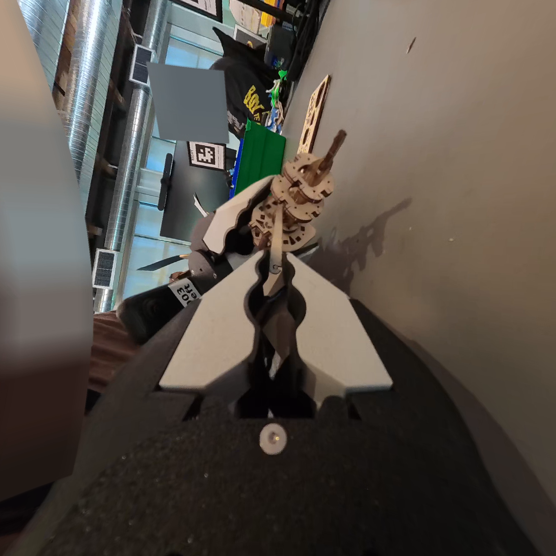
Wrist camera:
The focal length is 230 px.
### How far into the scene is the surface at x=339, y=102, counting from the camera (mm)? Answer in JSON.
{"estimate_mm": 268}

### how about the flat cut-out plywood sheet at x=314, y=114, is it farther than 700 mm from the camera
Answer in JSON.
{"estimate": false}

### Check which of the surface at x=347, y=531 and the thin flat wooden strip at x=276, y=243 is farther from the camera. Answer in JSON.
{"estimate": "thin flat wooden strip at x=276, y=243"}

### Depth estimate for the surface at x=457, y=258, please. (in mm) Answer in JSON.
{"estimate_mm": 98}

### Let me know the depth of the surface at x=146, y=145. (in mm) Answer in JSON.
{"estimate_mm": 4919}

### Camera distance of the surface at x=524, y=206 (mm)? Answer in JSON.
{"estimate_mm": 78}

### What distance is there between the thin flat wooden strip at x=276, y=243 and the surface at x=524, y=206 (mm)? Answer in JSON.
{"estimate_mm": 107}

